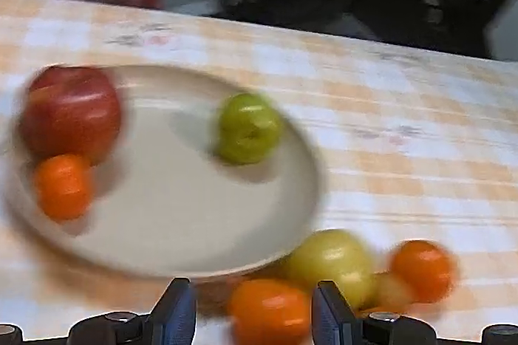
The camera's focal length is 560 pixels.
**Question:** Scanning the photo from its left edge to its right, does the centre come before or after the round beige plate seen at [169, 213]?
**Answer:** after

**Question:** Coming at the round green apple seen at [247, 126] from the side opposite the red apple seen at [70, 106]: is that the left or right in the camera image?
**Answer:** right

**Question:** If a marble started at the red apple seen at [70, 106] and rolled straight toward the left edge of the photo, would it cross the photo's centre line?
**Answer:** no

